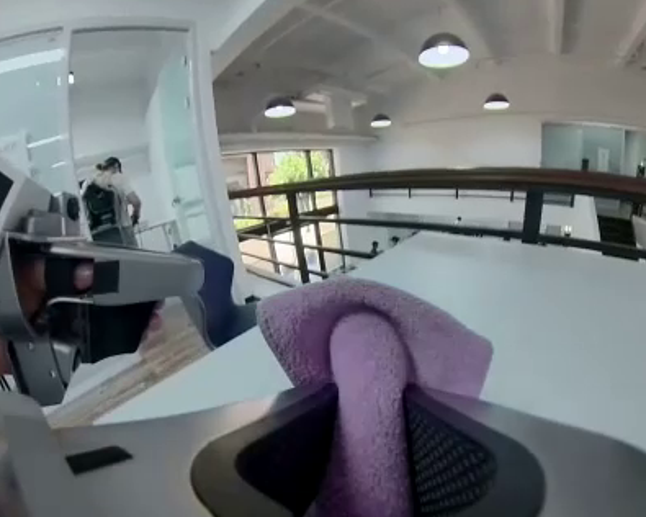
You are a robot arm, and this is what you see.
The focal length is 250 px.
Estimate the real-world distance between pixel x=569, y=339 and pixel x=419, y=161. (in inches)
281.0 in

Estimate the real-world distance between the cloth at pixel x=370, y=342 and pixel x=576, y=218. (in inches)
265.6 in

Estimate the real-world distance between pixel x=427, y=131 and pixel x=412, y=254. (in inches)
264.5 in

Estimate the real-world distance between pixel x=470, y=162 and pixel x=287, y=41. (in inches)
197.9 in

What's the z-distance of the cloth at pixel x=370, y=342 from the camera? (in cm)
9.7 cm

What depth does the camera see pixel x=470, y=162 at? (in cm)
543.2 cm

